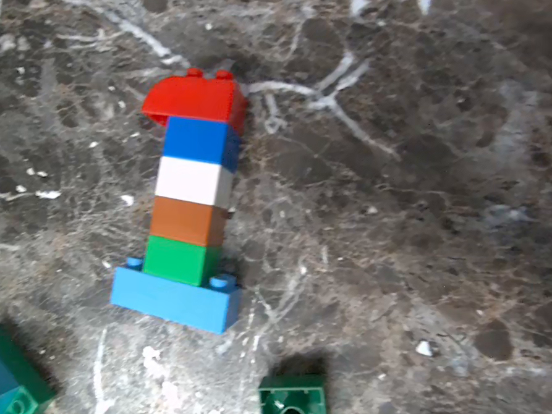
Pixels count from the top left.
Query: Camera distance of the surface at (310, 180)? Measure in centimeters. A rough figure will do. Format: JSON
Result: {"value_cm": 23}
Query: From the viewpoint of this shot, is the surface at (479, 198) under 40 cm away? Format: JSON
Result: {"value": true}
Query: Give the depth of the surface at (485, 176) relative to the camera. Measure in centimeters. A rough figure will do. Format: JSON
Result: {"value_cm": 22}
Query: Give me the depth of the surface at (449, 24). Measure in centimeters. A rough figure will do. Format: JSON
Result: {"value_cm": 23}
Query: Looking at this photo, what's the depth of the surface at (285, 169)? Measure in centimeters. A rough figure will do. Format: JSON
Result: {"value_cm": 23}
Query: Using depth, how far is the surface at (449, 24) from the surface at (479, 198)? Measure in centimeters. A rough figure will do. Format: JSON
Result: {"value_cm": 8}
